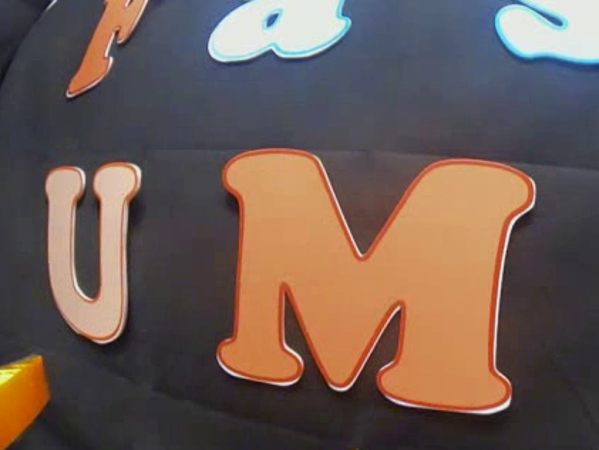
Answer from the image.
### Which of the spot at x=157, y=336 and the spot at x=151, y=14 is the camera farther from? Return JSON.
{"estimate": "spot at x=151, y=14"}

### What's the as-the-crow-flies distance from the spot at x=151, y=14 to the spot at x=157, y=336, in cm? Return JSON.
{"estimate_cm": 60.2}

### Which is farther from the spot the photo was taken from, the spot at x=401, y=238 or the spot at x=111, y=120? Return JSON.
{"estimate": "spot at x=111, y=120"}

